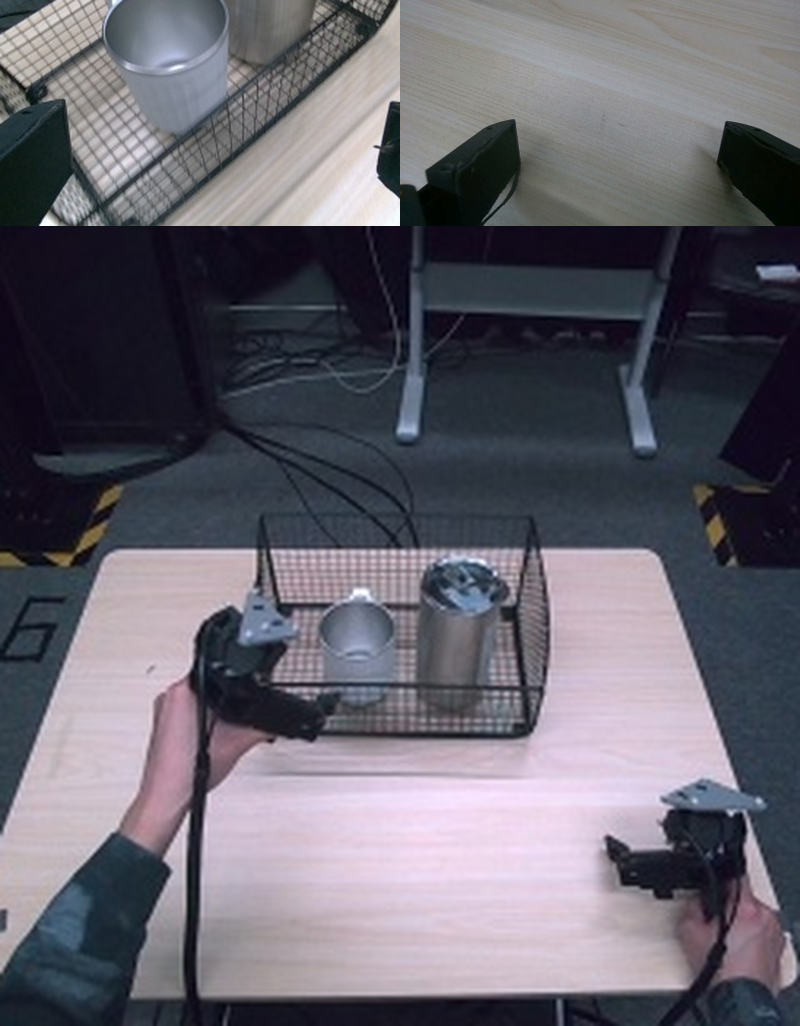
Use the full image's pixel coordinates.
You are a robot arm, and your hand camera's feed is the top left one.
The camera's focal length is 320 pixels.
Operator: how far away is the spot at x=108, y=178 from the camera in this shot
Robot: 11.1 inches.
Operator: How long would a straight line from the mug at pixel x=171, y=54 to the spot at x=292, y=185 be?
Robot: 6.0 inches.
Operator: What's the z-distance of the spot at x=292, y=185 from the camera?
Robot: 10.3 inches.
Operator: Along the viewing direction, how far away is the spot at x=269, y=163?
Robot: 10.7 inches.
Operator: depth of the mug at pixel x=171, y=54
Robot: 11.1 inches.
Operator: Check whether the distance from the camera to the spot at x=292, y=92 is below 20 inches.
Robot: Yep.
